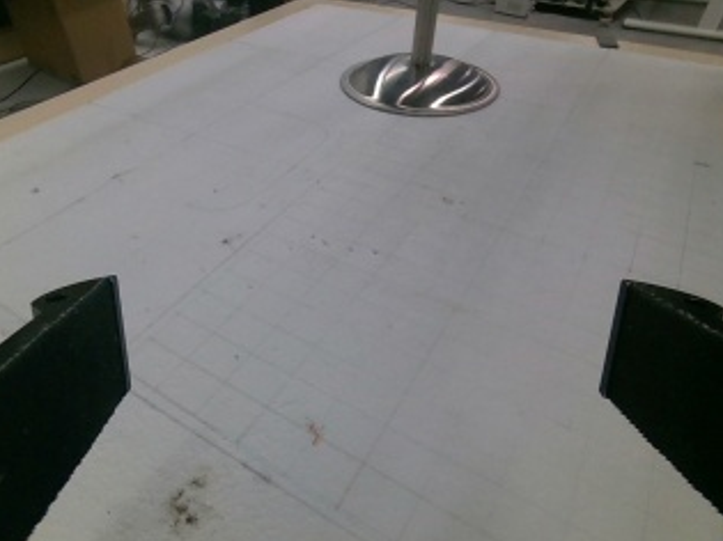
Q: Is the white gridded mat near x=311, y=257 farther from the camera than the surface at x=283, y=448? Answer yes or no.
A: yes
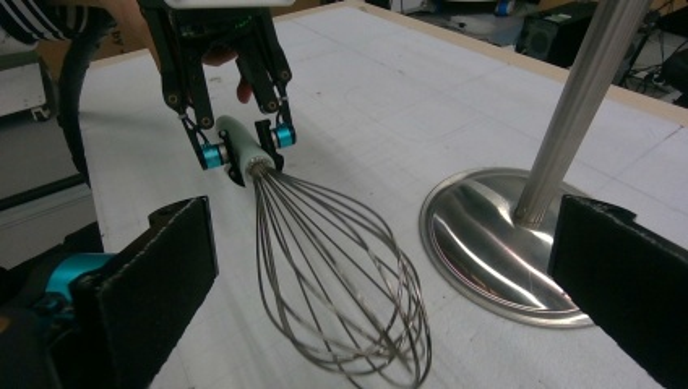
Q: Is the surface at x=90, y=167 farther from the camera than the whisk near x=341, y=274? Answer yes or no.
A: yes
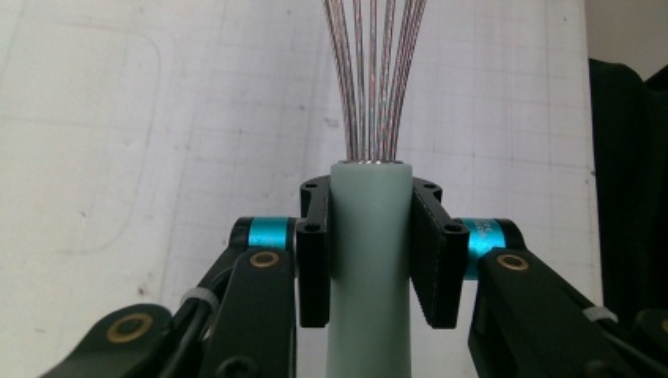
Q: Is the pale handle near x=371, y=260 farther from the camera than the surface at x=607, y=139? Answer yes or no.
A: no
